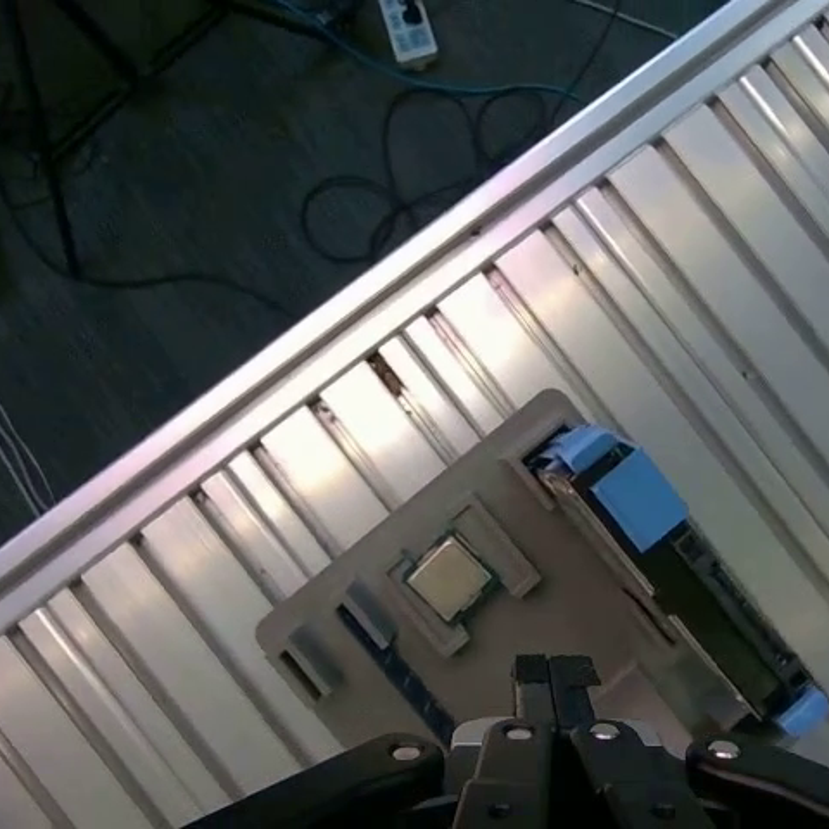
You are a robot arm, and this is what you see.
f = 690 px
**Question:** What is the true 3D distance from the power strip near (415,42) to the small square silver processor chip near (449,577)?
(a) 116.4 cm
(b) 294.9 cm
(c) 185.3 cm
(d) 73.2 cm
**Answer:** (a) 116.4 cm

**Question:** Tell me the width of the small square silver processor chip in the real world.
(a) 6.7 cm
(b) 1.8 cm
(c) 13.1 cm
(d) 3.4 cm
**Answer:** (d) 3.4 cm

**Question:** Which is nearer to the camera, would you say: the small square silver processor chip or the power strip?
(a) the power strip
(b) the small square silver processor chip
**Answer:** (b) the small square silver processor chip

